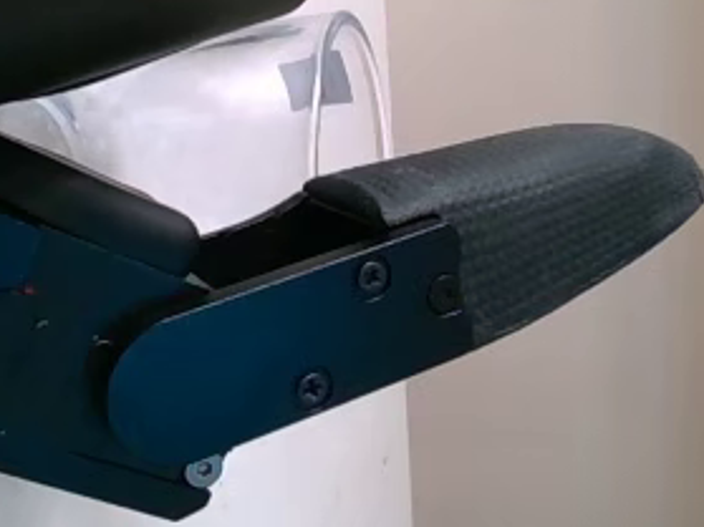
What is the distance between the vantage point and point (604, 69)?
61.0 cm

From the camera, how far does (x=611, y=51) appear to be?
1.989 ft

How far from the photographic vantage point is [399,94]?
0.63 m

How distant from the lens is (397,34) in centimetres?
61.8

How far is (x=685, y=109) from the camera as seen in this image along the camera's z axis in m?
0.61
